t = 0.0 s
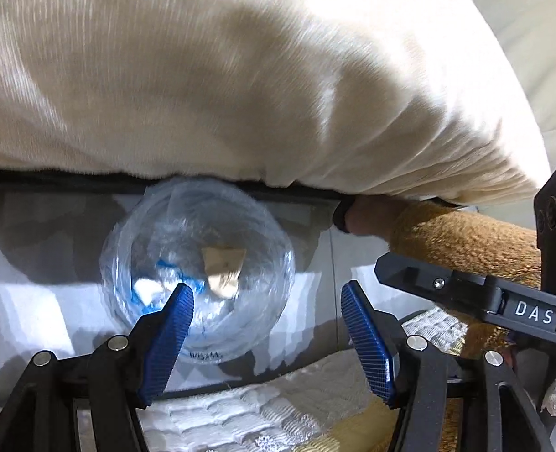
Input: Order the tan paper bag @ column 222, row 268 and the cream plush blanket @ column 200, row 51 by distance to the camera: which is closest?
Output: cream plush blanket
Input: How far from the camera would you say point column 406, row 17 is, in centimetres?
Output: 9.4
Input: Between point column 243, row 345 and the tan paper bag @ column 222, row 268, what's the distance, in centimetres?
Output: 15.0
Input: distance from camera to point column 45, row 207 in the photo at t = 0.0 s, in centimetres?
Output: 35.1
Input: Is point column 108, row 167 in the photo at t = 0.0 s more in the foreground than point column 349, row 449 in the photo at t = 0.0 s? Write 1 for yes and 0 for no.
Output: 1
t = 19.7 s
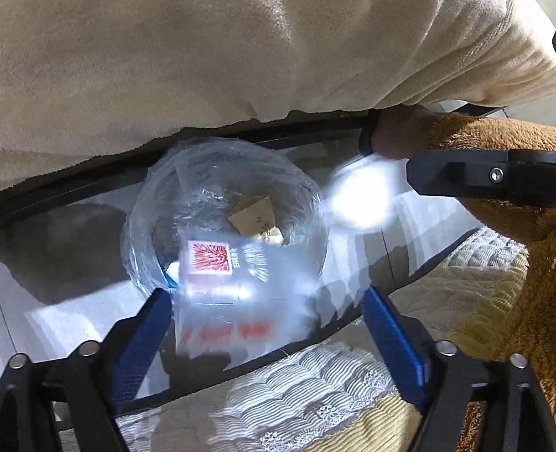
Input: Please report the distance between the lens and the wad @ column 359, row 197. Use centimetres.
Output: 57.2
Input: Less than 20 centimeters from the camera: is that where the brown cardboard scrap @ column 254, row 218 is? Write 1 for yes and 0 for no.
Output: 0
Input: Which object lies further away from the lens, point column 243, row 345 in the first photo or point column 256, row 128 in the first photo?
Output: point column 243, row 345 in the first photo
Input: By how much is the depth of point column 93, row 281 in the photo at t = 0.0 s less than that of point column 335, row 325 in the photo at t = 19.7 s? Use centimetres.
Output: 14.2
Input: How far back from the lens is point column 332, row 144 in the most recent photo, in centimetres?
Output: 55.5
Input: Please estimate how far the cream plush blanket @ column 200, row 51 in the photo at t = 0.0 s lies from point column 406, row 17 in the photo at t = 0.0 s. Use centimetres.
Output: 9.5
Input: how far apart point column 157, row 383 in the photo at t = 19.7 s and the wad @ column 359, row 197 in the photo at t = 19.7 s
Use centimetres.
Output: 53.1
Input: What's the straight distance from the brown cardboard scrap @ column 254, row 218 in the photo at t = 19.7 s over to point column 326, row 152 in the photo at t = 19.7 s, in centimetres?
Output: 21.6
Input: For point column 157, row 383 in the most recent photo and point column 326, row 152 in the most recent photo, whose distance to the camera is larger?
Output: point column 326, row 152 in the most recent photo
